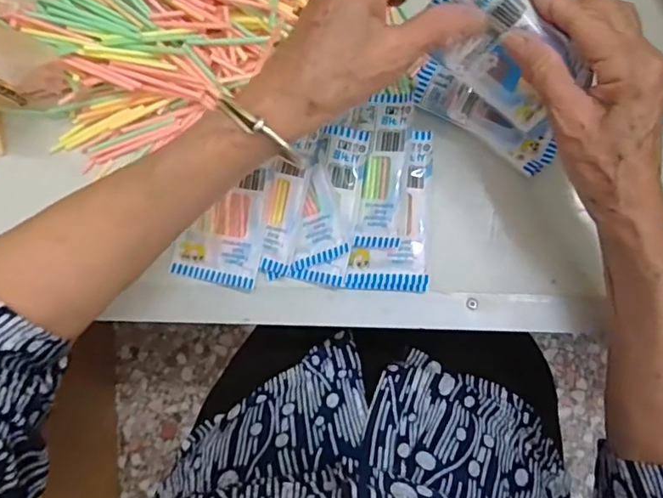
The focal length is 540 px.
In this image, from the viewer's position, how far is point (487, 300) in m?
0.360

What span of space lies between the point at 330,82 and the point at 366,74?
0.018 metres

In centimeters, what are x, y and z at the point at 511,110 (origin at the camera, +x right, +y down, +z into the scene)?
(11.2, -8.6, 31.8)

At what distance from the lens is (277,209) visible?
1.201 feet

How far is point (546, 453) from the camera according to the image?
1.396 ft

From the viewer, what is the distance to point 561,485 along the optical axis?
0.430 metres

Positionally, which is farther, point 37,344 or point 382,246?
point 382,246

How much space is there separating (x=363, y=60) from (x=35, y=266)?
18.2cm

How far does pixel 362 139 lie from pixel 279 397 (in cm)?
20.8

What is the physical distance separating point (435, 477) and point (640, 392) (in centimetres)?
14.4

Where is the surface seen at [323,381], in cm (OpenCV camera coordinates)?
(-0.4, 10.1, 43.1)

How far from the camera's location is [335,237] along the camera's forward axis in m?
0.358

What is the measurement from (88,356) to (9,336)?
831mm

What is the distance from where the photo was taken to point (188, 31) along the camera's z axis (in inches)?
15.08

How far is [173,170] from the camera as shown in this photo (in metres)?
0.266

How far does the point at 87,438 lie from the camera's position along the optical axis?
3.390ft

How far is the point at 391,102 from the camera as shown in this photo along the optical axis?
361mm

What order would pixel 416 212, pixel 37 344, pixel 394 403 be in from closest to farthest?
pixel 37 344 → pixel 416 212 → pixel 394 403

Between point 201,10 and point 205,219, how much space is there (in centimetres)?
14.6

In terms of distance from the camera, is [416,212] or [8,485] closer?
[8,485]

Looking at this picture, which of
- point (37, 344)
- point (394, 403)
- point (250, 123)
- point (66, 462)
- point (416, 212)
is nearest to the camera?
point (250, 123)

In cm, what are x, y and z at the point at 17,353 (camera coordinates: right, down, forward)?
(-15.2, 5.0, 29.1)
